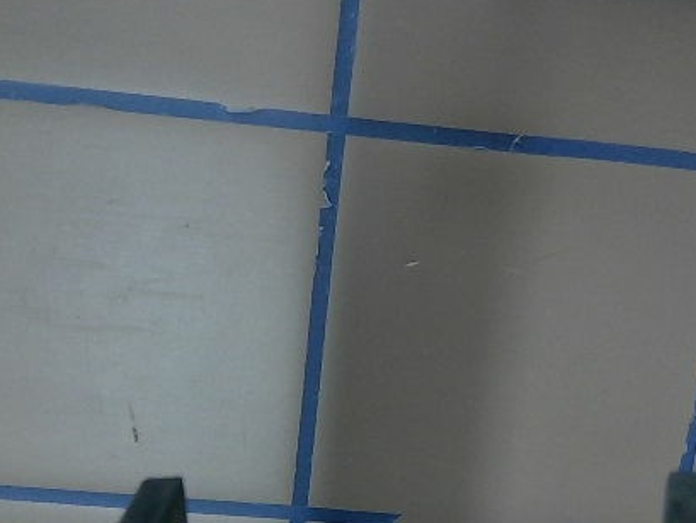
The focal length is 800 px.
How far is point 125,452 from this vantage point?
474 millimetres

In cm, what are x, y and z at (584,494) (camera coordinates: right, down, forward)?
(14.8, 14.6, 48.8)

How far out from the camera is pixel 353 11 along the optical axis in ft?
1.41

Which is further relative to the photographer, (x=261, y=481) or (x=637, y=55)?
(x=261, y=481)

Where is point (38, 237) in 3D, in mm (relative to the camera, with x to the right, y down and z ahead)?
(-172, -13, 448)

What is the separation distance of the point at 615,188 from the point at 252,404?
24.4 centimetres

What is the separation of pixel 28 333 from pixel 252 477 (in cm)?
15.6

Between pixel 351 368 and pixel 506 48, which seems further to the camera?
pixel 351 368

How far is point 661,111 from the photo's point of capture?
0.44 metres

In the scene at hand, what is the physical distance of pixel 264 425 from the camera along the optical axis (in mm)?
473

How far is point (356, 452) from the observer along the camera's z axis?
47.9 centimetres

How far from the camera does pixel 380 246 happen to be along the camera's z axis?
454 millimetres

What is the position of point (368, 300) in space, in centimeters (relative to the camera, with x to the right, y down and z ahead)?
(1.2, 2.3, 46.0)

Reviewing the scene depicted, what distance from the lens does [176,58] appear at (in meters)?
0.43

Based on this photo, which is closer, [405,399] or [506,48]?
[506,48]

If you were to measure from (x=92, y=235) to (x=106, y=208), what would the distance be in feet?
0.06

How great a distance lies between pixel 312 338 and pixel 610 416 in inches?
7.40

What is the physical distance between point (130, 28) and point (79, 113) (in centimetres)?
5.3

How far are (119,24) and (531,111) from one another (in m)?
0.23

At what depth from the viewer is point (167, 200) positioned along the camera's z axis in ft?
1.46

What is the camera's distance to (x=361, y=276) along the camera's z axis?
1.499ft
